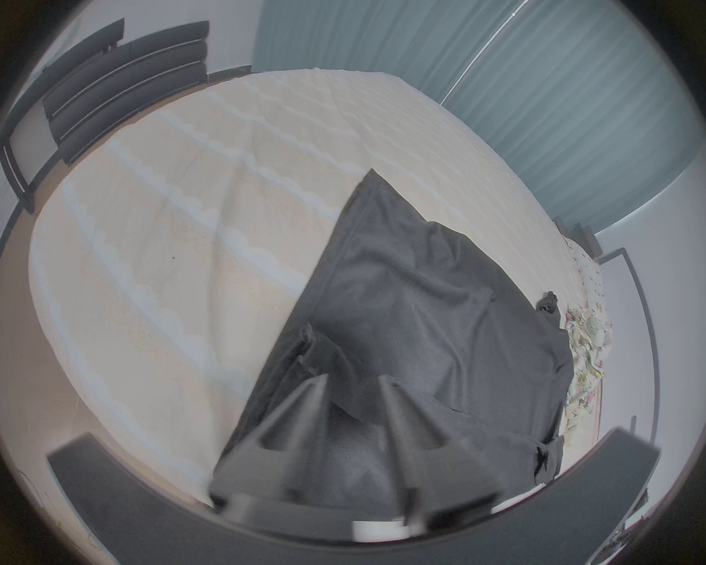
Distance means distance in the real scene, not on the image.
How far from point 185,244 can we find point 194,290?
0.040 m

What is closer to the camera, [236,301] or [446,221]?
[236,301]

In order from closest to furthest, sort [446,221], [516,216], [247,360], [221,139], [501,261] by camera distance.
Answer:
1. [247,360]
2. [221,139]
3. [446,221]
4. [501,261]
5. [516,216]

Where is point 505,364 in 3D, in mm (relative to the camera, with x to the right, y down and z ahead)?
(192, 103, 187)

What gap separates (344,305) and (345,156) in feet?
0.642

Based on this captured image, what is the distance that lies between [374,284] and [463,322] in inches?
4.09

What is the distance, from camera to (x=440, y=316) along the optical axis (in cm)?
16.7

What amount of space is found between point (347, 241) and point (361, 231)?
1.7 cm

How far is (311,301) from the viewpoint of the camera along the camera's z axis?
0.437ft

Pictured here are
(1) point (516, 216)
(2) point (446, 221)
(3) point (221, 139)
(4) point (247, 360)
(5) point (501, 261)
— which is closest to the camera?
(4) point (247, 360)

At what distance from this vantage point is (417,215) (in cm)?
20.2

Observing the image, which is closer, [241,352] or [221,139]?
[241,352]

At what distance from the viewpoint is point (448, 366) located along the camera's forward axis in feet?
0.498

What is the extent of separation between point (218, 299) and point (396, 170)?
27.1cm

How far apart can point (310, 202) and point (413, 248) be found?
0.358 feet

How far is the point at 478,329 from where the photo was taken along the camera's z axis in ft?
0.602

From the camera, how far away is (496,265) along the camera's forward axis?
0.220m

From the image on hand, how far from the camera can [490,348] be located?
0.185 m

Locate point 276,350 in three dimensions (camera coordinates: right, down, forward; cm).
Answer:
(-4.9, 4.4, 11.6)

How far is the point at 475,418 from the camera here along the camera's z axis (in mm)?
139

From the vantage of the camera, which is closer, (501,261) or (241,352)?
(241,352)

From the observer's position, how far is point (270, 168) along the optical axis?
171mm

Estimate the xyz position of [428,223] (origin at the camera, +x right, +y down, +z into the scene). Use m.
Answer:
(0.088, -0.067, 0.205)
